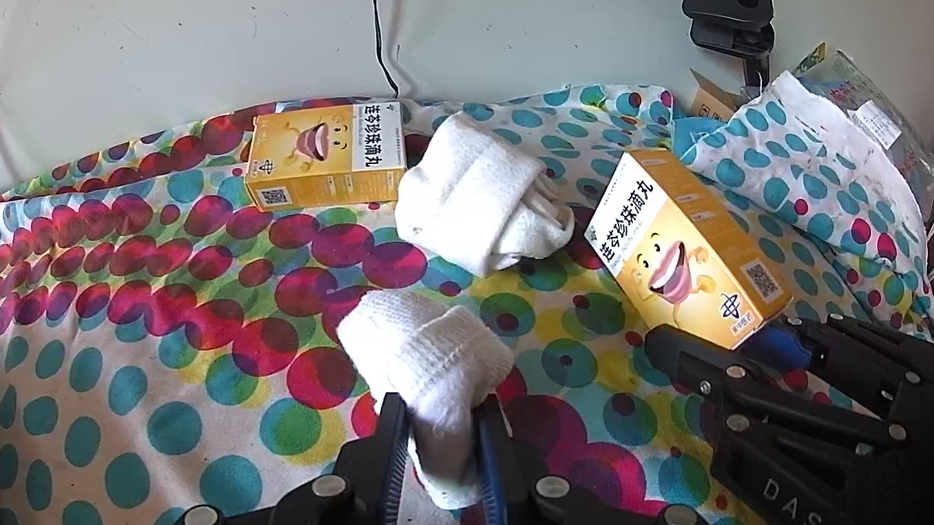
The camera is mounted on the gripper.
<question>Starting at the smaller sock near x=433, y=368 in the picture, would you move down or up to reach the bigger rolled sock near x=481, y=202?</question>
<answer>Up.</answer>
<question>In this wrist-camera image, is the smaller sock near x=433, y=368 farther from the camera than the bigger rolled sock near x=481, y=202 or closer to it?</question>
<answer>Closer.</answer>
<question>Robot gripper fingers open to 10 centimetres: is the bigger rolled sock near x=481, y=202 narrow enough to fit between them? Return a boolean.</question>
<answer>True</answer>
